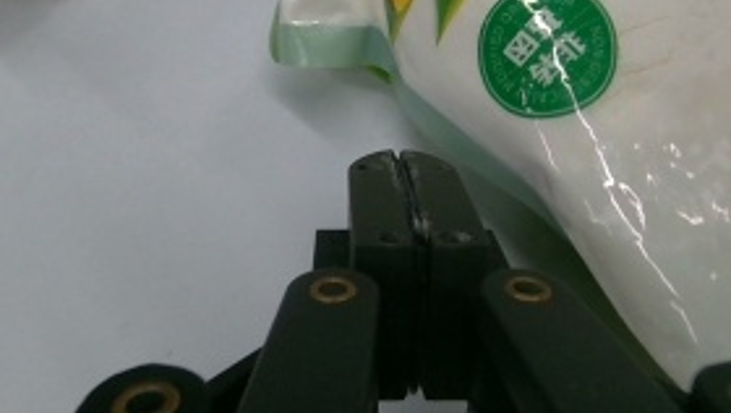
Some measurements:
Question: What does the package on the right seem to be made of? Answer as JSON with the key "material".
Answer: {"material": "plastic"}

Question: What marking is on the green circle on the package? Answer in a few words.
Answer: White Chinese characters

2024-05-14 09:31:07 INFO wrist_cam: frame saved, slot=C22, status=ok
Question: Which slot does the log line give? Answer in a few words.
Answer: C22

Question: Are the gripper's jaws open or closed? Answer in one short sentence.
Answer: The gripper's jaws are closed.

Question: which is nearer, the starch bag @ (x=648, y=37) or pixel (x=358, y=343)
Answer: pixel (x=358, y=343)

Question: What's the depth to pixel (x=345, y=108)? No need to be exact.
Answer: 6in

